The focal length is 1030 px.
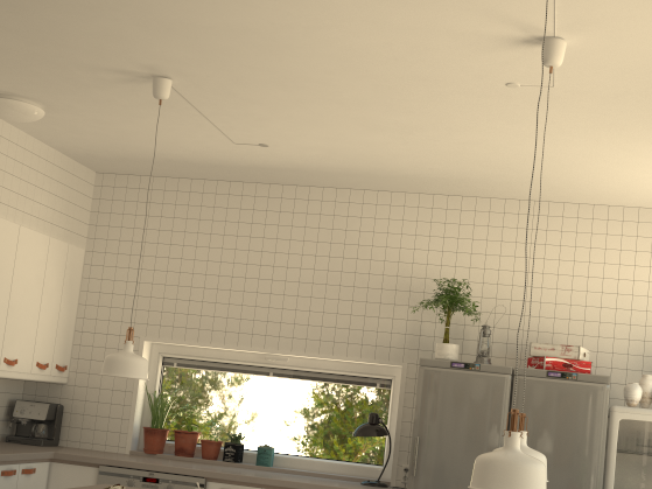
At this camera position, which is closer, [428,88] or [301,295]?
[428,88]

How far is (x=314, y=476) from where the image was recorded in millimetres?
6839

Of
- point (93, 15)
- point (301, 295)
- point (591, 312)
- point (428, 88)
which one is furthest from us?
point (301, 295)

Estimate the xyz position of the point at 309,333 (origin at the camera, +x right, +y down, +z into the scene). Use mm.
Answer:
(-110, 604, 7016)

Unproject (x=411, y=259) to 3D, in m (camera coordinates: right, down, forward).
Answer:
(0.57, 0.10, 6.96)

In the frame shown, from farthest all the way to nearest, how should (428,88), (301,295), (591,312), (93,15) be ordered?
(301,295), (591,312), (428,88), (93,15)

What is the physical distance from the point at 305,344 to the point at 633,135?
2789 millimetres

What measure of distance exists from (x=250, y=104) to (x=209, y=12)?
1241mm

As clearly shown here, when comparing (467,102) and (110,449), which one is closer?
(467,102)

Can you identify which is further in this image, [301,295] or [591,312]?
[301,295]

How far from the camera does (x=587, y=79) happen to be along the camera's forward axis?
14.5ft

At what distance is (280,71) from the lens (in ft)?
15.7

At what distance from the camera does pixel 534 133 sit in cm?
530

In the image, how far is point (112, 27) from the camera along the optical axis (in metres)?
4.45

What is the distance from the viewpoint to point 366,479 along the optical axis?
22.2ft

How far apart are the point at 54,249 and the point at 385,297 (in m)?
2.25

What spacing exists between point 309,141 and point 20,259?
2047 millimetres

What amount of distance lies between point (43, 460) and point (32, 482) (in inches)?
7.4

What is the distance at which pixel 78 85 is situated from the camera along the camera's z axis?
5.39m

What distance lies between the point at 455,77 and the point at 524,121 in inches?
27.3

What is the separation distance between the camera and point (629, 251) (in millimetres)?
6661

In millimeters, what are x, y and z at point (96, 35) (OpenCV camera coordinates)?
(-999, -907, 4578)

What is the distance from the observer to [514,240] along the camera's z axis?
683 centimetres
